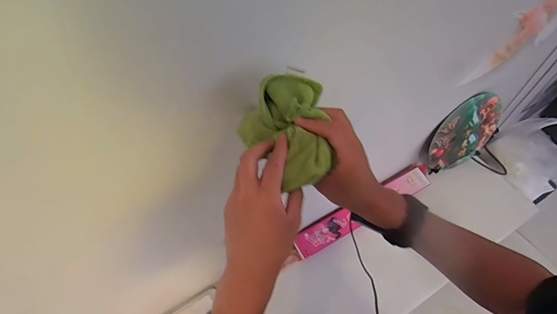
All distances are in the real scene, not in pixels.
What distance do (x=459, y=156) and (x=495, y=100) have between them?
215 millimetres

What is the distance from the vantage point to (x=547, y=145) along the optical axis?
3.598ft

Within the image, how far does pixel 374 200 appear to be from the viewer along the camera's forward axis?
375 millimetres

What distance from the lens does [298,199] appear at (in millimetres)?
335

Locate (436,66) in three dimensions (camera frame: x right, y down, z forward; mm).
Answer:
(428, -245, 839)

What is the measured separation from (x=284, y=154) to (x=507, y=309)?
0.315m

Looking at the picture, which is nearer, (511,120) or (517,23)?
(517,23)

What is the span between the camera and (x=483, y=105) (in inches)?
39.06

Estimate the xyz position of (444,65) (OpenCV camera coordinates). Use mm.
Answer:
(446, -244, 833)

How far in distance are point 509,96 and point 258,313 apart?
152.2 centimetres

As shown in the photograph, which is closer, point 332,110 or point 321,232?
point 332,110

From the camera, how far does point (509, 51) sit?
0.876 meters

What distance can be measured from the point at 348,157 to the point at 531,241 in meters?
1.471

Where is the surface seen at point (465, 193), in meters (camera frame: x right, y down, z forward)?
(0.682, 0.131, 1.132)

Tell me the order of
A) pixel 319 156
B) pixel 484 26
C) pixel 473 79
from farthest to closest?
pixel 473 79, pixel 484 26, pixel 319 156

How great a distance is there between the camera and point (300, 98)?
1.240 feet

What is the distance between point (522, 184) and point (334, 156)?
3.810 ft

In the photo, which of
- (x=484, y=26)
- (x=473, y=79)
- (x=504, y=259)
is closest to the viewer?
(x=504, y=259)

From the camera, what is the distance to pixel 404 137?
1.005 m

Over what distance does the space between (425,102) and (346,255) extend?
0.505 m

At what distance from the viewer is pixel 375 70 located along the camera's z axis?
0.927m

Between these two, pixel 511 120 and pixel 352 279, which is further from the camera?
pixel 511 120

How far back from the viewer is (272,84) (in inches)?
14.04
